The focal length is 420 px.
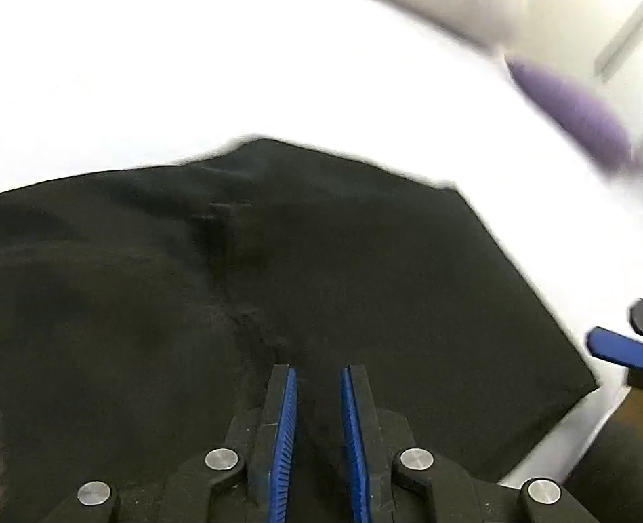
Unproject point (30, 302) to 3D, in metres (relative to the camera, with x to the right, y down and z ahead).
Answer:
(-0.139, 0.018, 0.165)

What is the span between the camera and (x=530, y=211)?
1.721ft

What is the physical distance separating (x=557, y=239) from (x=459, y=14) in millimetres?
873

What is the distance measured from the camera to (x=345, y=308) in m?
0.251

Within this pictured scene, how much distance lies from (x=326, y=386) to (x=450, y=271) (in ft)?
0.522

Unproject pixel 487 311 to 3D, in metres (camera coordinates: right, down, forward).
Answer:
(0.129, 0.038, 0.309)

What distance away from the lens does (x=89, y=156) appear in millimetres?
273

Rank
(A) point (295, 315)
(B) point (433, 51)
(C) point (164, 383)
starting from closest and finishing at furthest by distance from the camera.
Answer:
1. (C) point (164, 383)
2. (A) point (295, 315)
3. (B) point (433, 51)

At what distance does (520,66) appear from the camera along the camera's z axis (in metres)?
1.073

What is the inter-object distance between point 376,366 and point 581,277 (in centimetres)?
40.3

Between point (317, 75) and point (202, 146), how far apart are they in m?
0.237

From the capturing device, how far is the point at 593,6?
183.6 centimetres

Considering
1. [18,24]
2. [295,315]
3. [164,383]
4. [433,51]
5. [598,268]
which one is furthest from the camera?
[433,51]

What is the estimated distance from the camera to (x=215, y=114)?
1.185 ft

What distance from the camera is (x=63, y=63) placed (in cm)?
32.1

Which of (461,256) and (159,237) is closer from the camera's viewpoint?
(159,237)

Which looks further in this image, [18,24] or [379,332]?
[18,24]

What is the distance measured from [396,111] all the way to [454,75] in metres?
0.372

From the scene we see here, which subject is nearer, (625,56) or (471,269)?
(471,269)

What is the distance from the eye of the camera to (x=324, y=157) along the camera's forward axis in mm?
345

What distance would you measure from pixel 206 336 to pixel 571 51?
284.1cm

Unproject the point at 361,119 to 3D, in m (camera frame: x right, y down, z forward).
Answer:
(0.046, -0.164, 0.468)

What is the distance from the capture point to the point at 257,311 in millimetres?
222
